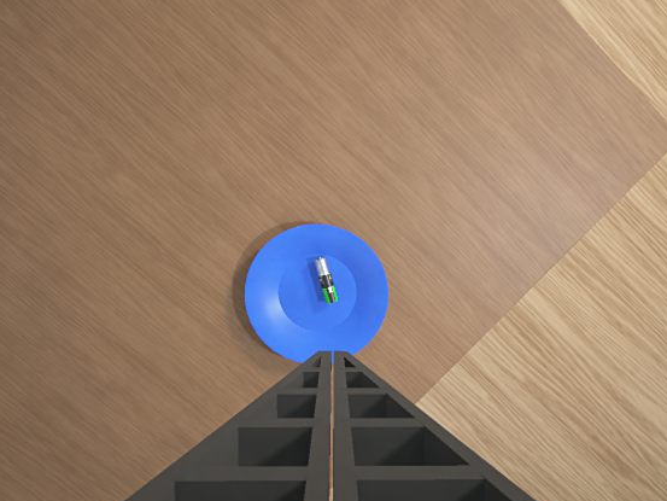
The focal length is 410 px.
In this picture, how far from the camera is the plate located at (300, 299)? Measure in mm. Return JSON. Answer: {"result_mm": 469}
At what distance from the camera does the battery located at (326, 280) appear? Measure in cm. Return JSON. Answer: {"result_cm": 45.1}
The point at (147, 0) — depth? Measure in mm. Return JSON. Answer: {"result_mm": 429}
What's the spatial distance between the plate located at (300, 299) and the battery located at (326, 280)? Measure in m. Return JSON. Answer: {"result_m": 0.041}
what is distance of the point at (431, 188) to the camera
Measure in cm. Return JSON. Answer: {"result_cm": 45.6}
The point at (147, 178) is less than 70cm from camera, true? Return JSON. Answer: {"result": true}
